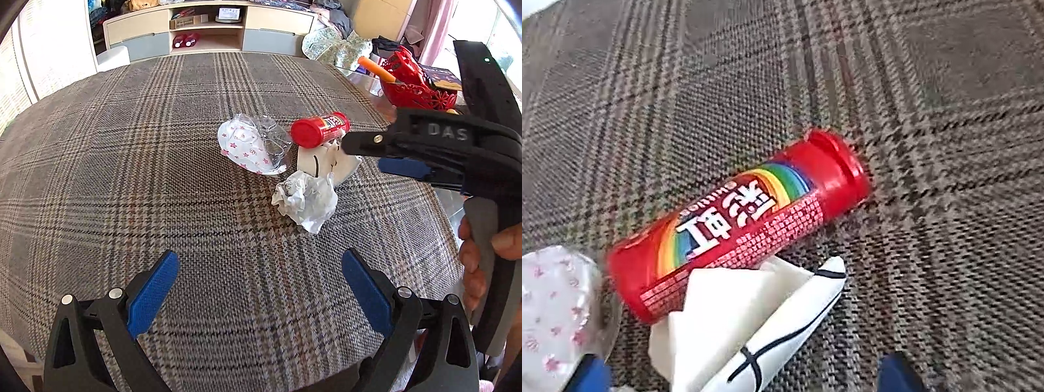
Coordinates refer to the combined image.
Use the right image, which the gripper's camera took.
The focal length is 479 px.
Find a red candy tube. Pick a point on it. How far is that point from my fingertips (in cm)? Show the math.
Where the fingertips would meet: pixel (743, 374), depth ≈ 12.9 cm
Red candy tube: pixel (742, 226), depth ≈ 15.1 cm
Forward = object depth - fingertip depth = 15.1 - 12.9 = 2.2 cm
Right of the fingertips ≈ -0.1 cm
Down from the fingertips ≈ -4.2 cm
Straight-line distance = √(forward² + right² + down²) = √(2.2² + (-0.1)² + (-4.2)²) = 4.7 cm
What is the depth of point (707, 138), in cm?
22.6
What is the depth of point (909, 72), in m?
0.192
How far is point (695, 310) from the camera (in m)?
0.133
